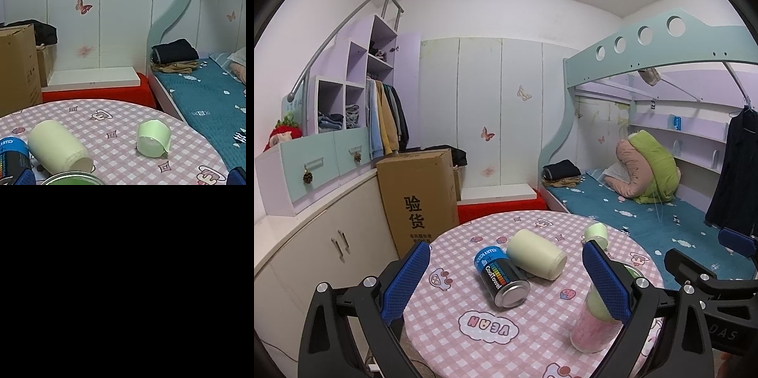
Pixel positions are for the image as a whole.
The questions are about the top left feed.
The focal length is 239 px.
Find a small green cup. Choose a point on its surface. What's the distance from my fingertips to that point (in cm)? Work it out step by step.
Where the fingertips would meet: pixel (131, 168), depth ≈ 12.9 cm
Small green cup: pixel (154, 138), depth ≈ 41.3 cm
Ahead = object depth - fingertip depth = 41.3 - 12.9 = 28.4 cm
Right of the fingertips ≈ 4.2 cm
Down from the fingertips ≈ 2.6 cm
Straight-line distance = sqrt(ahead^2 + right^2 + down^2) = sqrt(28.4^2 + 4.2^2 + 2.6^2) = 28.8 cm
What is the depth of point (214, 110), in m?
1.18
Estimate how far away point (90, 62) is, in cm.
183.1
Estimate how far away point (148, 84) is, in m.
1.80
